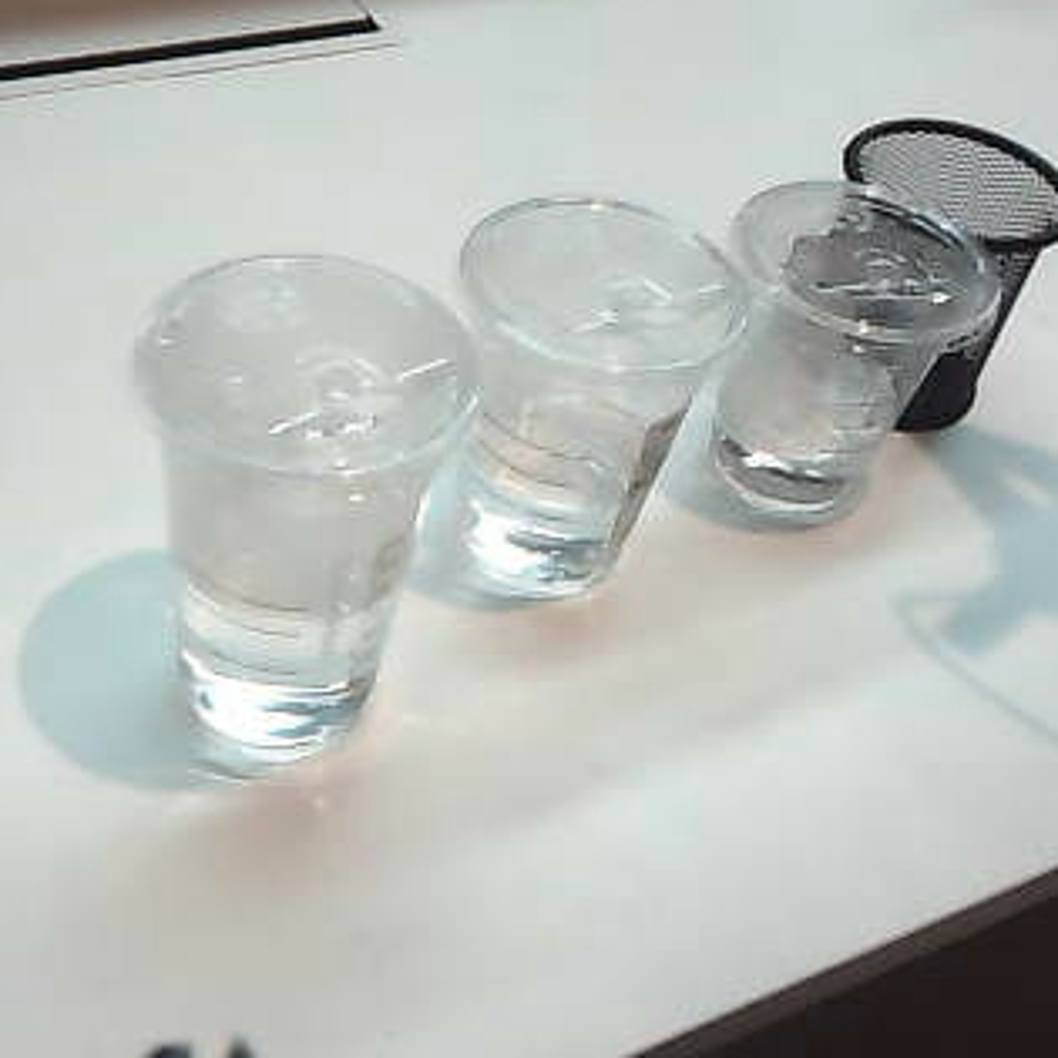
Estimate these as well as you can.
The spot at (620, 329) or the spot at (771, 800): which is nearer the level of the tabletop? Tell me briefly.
It's the spot at (771, 800).
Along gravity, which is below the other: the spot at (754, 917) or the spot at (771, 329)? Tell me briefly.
The spot at (754, 917) is lower.
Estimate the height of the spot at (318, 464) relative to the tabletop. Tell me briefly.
It's 14.4 centimeters up.
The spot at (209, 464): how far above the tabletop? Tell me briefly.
It's 13.7 centimeters up.
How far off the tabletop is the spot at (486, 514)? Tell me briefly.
Its height is 3.3 centimeters.
